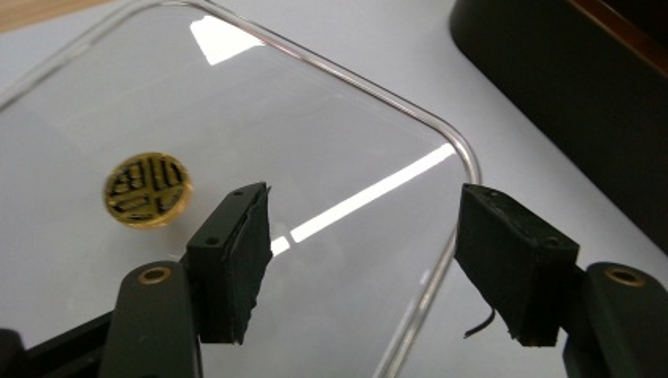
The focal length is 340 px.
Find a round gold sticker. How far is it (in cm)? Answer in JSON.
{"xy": [147, 189], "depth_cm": 13.5}
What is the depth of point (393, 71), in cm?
21.5
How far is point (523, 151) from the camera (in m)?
0.195
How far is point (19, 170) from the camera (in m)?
0.173
